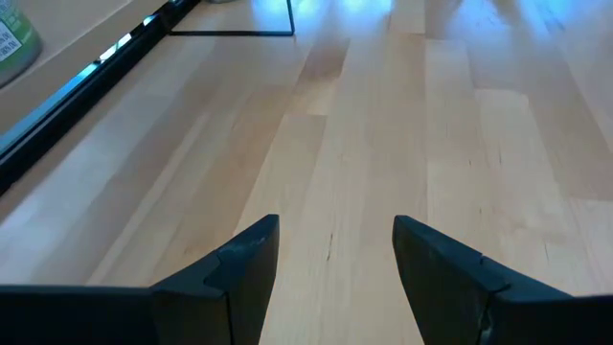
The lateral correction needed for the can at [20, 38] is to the left.
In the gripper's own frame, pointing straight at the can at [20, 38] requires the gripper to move up.
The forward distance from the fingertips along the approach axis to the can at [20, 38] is 0.043 m.
